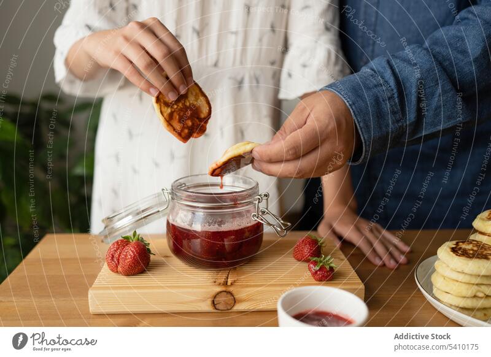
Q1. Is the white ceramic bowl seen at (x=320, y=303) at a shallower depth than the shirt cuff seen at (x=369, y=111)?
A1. yes

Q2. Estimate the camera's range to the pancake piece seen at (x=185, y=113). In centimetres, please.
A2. 78.8 centimeters

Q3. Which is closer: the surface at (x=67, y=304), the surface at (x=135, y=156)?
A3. the surface at (x=67, y=304)

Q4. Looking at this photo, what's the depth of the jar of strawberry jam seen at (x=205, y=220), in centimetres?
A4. 74.2 centimeters

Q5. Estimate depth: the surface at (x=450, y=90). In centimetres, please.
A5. 79.4 centimeters

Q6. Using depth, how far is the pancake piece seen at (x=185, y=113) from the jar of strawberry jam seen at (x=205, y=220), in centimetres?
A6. 13.4 centimeters

